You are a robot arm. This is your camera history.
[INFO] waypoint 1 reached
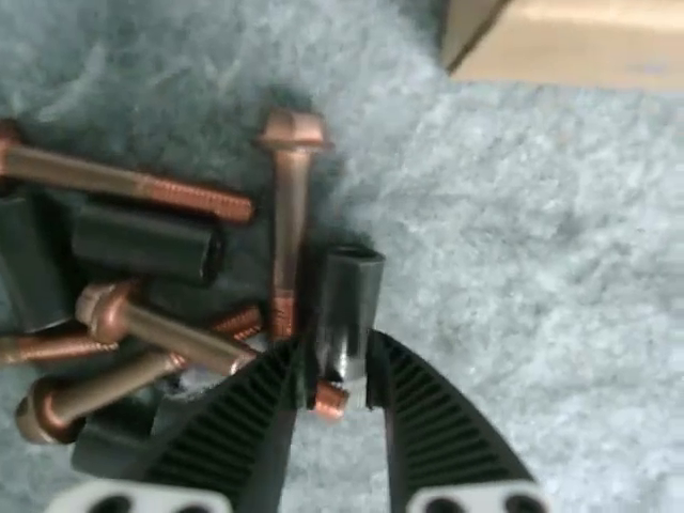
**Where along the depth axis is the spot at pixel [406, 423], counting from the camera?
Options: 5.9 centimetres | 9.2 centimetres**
9.2 centimetres

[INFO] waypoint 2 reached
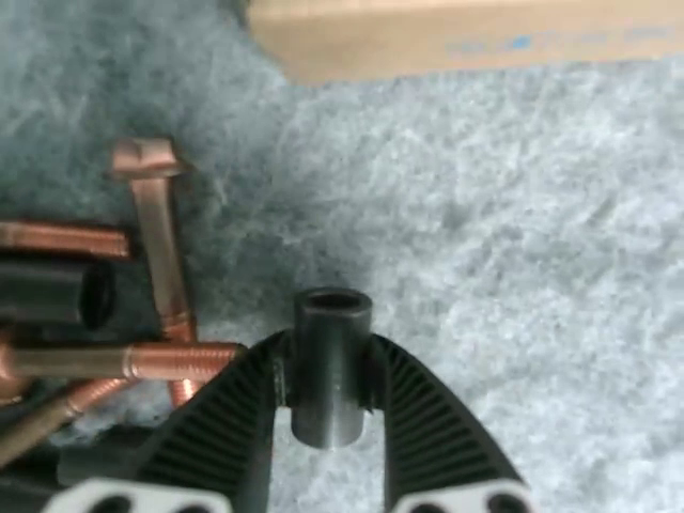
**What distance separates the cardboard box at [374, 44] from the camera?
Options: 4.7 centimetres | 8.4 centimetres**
8.4 centimetres

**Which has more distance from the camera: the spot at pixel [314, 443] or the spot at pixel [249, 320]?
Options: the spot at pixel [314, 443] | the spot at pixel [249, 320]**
the spot at pixel [249, 320]

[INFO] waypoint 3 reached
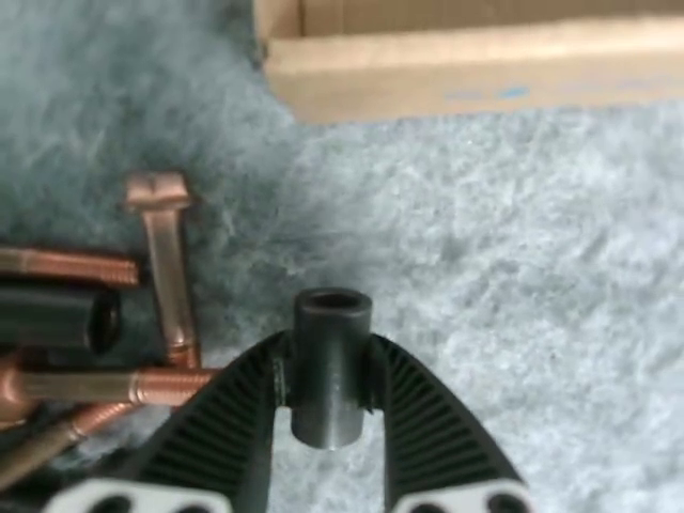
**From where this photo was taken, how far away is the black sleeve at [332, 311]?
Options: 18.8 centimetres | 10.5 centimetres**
10.5 centimetres

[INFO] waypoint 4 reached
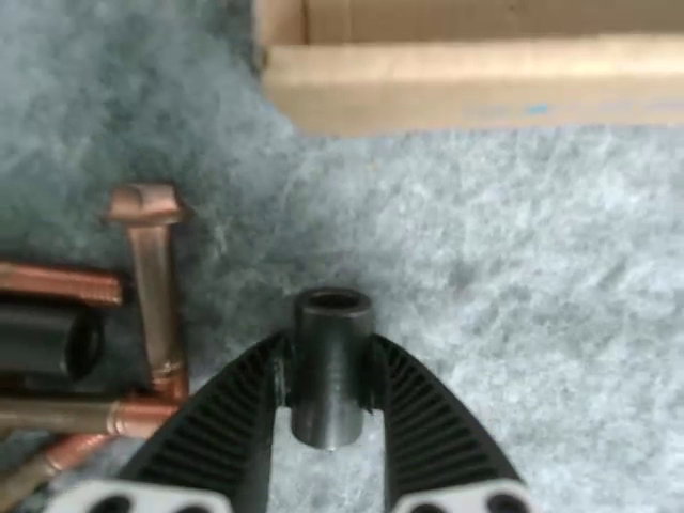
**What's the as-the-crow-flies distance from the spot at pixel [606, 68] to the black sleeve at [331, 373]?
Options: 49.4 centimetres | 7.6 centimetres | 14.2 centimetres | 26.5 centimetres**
7.6 centimetres

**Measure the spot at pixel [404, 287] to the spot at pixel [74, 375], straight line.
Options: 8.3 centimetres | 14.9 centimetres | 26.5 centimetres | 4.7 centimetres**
8.3 centimetres

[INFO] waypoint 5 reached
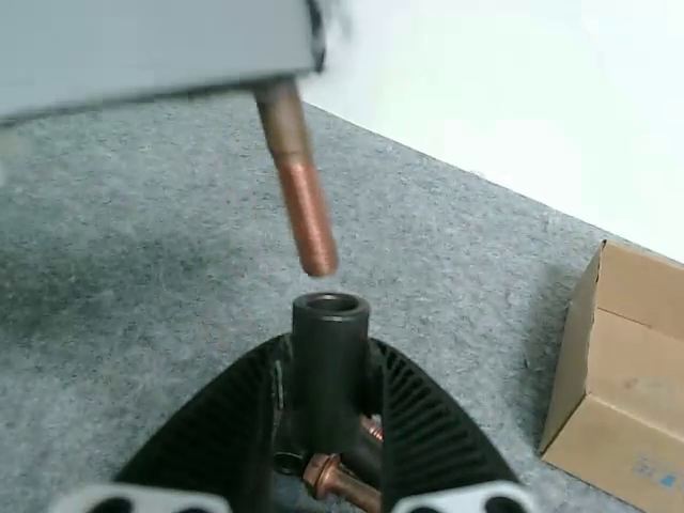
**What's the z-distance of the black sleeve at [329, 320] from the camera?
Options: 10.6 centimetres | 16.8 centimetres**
10.6 centimetres

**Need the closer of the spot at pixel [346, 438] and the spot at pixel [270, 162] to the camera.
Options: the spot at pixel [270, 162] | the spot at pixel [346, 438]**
the spot at pixel [346, 438]

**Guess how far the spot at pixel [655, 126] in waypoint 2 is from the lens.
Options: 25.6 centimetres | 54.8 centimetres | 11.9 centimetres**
11.9 centimetres

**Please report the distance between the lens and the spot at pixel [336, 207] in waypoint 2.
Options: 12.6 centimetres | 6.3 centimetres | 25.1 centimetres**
12.6 centimetres

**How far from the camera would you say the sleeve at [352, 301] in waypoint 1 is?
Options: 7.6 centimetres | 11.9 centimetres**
11.9 centimetres

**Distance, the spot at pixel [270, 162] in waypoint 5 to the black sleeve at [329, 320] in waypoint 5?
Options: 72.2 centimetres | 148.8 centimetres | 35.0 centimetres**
35.0 centimetres

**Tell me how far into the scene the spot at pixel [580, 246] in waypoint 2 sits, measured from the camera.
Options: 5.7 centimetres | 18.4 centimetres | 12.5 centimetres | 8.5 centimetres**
12.5 centimetres

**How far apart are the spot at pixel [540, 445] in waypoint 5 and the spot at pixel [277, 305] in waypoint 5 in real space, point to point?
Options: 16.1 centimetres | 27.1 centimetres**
16.1 centimetres

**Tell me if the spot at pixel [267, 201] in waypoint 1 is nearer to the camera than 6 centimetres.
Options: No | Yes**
No

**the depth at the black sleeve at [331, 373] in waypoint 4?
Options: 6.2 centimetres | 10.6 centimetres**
10.6 centimetres

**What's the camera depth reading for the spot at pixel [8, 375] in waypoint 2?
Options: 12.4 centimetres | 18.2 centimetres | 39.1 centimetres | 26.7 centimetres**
12.4 centimetres

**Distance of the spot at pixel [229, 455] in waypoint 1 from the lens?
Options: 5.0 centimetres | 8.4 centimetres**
8.4 centimetres

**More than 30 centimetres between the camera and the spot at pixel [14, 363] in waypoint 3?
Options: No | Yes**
No

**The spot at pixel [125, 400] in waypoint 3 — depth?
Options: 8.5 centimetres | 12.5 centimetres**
12.5 centimetres

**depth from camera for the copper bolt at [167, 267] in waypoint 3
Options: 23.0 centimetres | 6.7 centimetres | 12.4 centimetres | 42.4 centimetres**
12.4 centimetres

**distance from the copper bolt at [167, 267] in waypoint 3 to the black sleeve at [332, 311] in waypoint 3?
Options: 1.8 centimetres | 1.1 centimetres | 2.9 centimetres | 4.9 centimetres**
4.9 centimetres

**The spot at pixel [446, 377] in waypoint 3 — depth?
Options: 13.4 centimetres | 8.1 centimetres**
13.4 centimetres

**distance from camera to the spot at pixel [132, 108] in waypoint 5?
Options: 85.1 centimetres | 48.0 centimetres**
48.0 centimetres

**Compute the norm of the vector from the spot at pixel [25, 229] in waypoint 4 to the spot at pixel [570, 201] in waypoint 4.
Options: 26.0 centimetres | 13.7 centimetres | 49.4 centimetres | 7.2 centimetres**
13.7 centimetres

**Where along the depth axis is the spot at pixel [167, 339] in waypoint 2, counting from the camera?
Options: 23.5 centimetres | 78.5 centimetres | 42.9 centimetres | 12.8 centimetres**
12.8 centimetres

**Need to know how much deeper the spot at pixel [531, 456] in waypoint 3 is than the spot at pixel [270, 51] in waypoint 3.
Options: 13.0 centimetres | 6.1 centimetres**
6.1 centimetres

